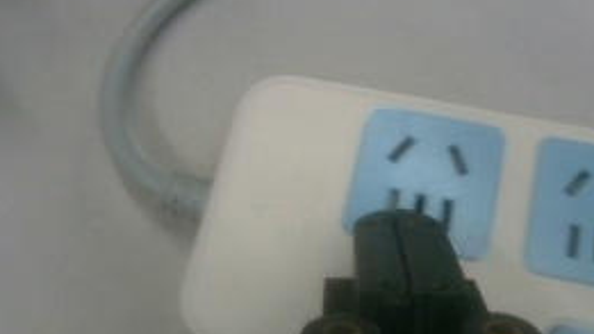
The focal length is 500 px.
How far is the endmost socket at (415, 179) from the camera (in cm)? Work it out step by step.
Real size ≈ 3.3 cm
Edge pixels: (356, 168), (495, 195)
Size in the image = √((495 - 356)² + (195 - 168)²) = 142 px
Depth = focal length · real size / size in the image = 500 · 3.3 / 142 = 11.6 cm
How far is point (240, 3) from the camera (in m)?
0.167
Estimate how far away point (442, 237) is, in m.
0.088
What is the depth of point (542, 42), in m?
0.159
